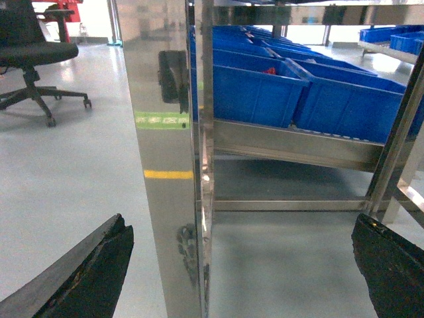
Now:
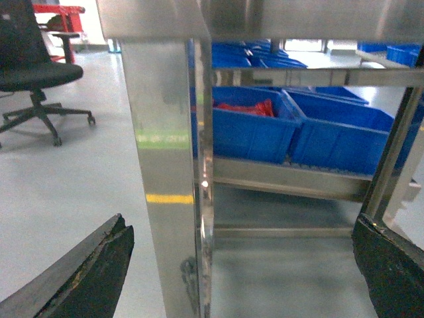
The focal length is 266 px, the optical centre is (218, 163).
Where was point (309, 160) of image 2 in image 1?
[317, 126]
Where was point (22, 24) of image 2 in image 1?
[13, 0]
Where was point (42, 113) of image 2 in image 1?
[35, 94]
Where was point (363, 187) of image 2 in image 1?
[375, 154]
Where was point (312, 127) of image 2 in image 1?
[320, 87]
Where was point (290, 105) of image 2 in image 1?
[296, 69]
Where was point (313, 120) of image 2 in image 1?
[321, 79]
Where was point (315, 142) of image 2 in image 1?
[323, 104]
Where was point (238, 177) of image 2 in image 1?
[241, 142]
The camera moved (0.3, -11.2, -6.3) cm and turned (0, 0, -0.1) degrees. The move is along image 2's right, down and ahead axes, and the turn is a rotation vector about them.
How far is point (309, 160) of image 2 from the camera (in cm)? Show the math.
Match in image 1: (317, 126)
Lens distortion: small
With the camera's turn undone = (317, 126) rotated by (0, 0, 0.1) degrees = (317, 126)
Shift in y = 126 - 160 = -34 px
Pixels from centre = 126 - 163 = -37 px
Depth = (focal length · move down - pixels from centre · move ahead) / shift = (266 · (-11.2) - (-37) · (-6.3)) / (-34) = (-2979.2 - 233.1) / (-34) = -3212.3 / (-34) = 94.5 cm
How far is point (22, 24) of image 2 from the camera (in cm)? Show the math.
Match in image 1: (13, 0)
Lens distortion: small
With the camera's turn undone = (13, 0) rotated by (0, 0, 0.1) degrees = (13, 0)
Shift in y = 0 - 24 = -24 px
Pixels from centre = 0 - 163 = -163 px
Depth = (focal length · move down - pixels from centre · move ahead) / shift = (266 · (-11.2) - (-163) · (-6.3)) / (-24) = (-2979.2 - 1026.9) / (-24) = -4006.1 / (-24) = 166.9 cm
